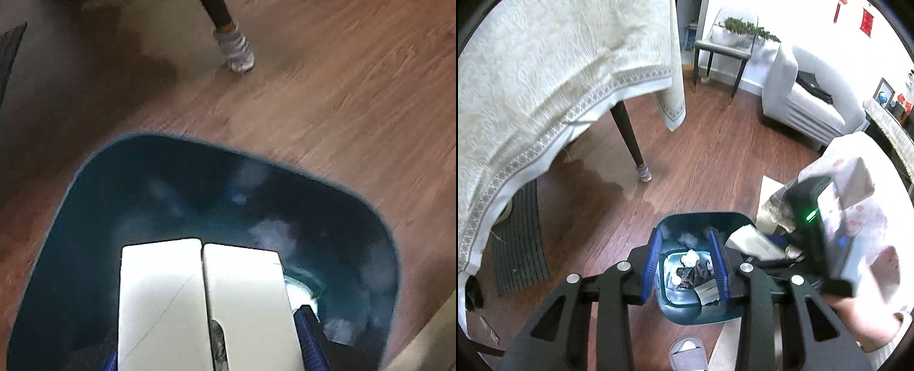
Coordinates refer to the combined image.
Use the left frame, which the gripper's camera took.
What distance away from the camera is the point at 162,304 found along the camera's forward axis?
0.093m

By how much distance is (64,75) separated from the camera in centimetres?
68.8

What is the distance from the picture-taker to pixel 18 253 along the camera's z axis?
54.1cm

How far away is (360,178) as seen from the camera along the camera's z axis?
51.0cm

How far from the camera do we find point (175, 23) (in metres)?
0.694

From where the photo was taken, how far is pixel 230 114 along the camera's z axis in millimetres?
582

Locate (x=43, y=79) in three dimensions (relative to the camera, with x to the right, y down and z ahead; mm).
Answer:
(-392, -238, 697)

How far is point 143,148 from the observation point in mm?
255

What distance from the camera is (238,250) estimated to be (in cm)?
11.1

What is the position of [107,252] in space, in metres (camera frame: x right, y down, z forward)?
(-0.105, 0.057, 0.303)

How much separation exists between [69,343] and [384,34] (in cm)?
69.7

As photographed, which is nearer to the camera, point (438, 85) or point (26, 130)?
point (438, 85)

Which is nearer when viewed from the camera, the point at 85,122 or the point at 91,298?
the point at 91,298

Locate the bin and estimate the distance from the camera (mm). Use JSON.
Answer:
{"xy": [73, 294], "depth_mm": 265}

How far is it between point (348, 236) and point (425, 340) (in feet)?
0.928

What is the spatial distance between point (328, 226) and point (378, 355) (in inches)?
4.48

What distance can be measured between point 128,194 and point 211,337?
219 mm
